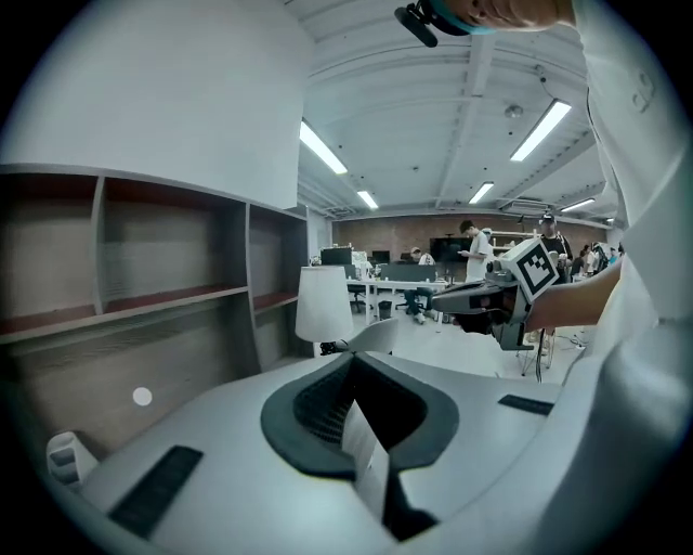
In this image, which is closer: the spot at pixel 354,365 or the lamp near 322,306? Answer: the spot at pixel 354,365
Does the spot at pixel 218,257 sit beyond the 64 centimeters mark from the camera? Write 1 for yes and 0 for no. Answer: 0
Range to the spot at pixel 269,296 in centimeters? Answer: 54.2 centimeters
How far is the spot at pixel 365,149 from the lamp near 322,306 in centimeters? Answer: 285.6 centimeters
